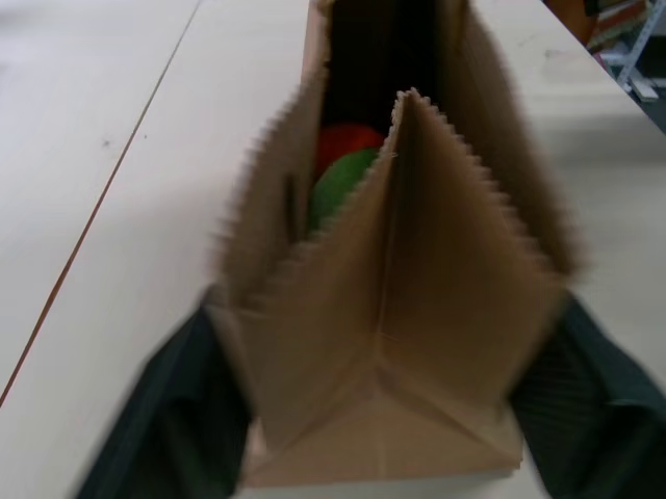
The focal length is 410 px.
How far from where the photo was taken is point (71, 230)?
223 millimetres

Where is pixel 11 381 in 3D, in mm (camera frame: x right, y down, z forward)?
(-139, 58, 174)

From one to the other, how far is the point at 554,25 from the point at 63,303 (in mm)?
461

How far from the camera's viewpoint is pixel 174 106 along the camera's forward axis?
0.989 ft

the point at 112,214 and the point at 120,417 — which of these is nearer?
the point at 120,417

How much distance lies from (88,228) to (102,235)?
0.037ft

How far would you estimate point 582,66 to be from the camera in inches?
13.40

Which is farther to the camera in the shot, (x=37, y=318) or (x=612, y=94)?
(x=612, y=94)

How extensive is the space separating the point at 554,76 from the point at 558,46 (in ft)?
0.19

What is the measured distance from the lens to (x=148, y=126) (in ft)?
0.94

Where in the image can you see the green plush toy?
[337,186]

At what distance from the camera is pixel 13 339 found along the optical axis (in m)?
0.18

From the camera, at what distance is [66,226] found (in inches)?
8.86

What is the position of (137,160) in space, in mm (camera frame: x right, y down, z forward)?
(-126, -57, 261)

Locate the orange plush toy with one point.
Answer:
(343,145)

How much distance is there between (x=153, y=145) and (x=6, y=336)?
14.3 cm

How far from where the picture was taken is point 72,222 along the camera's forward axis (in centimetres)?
22.7

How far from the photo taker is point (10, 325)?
0.621ft

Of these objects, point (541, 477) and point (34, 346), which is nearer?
point (541, 477)
